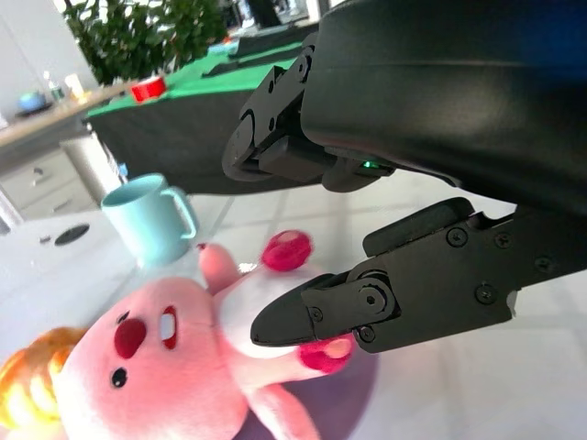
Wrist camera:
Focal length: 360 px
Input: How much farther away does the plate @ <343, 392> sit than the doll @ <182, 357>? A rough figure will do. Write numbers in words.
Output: seventy-one millimetres
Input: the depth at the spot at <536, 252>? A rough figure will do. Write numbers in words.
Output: sixty-three millimetres
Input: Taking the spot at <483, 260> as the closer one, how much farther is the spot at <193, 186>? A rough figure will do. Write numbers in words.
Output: nine hundred four millimetres
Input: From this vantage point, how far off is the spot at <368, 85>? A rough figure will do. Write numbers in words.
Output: seventy millimetres
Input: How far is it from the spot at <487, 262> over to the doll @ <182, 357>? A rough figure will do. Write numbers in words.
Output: one hundred sixty-four millimetres
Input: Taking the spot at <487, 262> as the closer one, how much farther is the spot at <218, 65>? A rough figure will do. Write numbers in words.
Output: one thousand one hundred seven millimetres
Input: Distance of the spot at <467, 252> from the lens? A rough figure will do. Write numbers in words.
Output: seventy-one millimetres
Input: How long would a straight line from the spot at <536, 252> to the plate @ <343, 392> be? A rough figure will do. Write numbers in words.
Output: two hundred twenty-eight millimetres
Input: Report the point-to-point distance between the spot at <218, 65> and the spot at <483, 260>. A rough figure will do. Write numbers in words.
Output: one thousand two hundred forty-six millimetres
